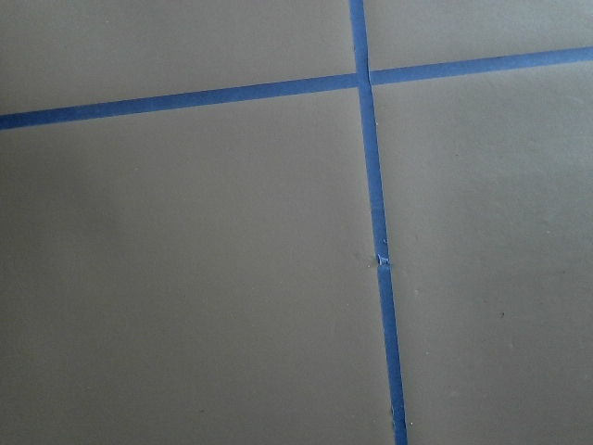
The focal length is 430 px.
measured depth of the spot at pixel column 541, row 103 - 0.317 metres
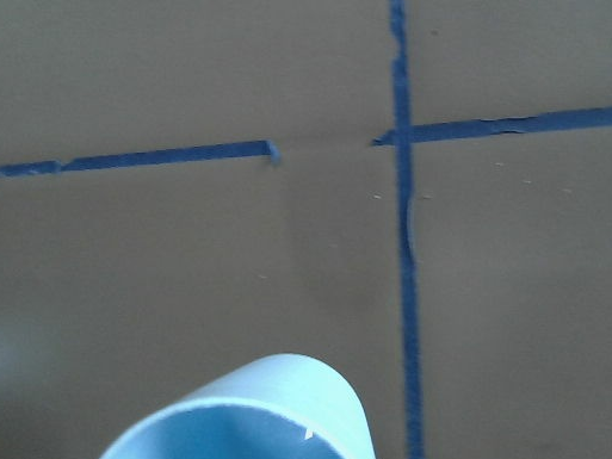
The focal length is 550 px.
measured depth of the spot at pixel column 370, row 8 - 0.328 metres
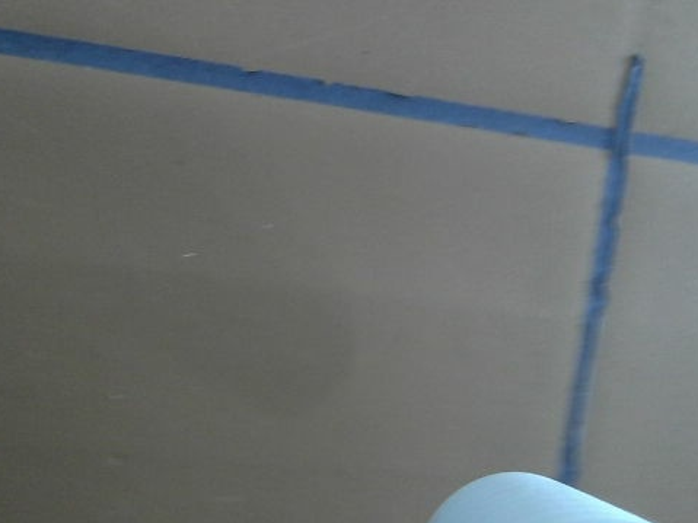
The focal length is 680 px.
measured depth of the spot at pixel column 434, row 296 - 0.294 metres
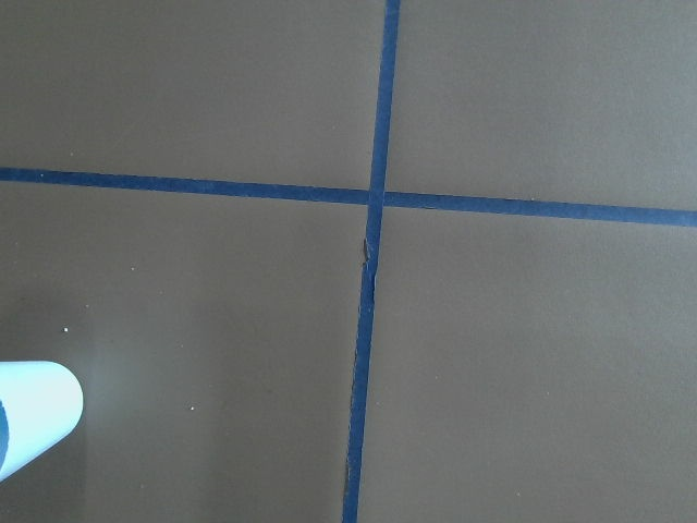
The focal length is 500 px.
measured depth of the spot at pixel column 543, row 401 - 0.333 metres
